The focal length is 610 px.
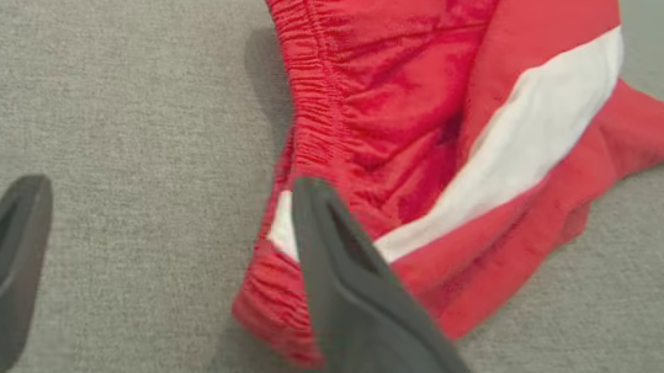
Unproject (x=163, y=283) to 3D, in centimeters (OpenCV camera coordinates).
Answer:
(-5.0, 3.0, 17.9)

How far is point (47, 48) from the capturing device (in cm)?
23.2

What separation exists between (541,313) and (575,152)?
0.061 m

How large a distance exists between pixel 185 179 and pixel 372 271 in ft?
0.445

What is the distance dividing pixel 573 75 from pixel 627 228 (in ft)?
0.269

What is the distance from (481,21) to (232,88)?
0.107 meters

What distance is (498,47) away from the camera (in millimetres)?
251

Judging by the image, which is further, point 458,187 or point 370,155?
point 370,155

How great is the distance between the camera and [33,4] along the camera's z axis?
25.1cm

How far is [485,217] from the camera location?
18.8 cm

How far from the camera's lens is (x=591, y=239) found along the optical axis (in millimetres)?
275

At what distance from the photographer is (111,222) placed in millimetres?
186

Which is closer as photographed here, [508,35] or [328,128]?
[328,128]

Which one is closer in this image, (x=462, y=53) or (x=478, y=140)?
(x=478, y=140)

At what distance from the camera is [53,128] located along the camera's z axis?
0.201 meters

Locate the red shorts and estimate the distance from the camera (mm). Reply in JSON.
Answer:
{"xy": [435, 108], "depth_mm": 237}

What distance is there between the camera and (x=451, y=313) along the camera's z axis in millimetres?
197

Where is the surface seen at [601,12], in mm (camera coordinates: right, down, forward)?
(112, -75, 293)
